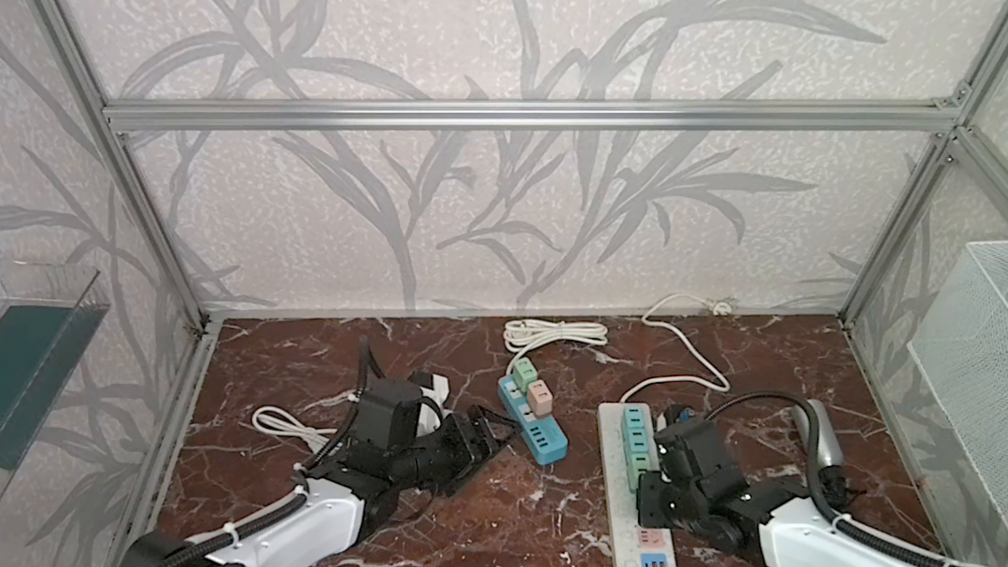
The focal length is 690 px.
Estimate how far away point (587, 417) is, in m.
1.110
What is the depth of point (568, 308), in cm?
129.0
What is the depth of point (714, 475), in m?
0.700
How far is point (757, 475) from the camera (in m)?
1.039
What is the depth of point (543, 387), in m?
1.048
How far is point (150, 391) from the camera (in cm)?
115.7
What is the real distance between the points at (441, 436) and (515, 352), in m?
0.401
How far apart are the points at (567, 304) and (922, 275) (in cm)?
58.2
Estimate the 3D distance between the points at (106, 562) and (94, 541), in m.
0.042
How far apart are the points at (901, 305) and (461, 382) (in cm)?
75.6
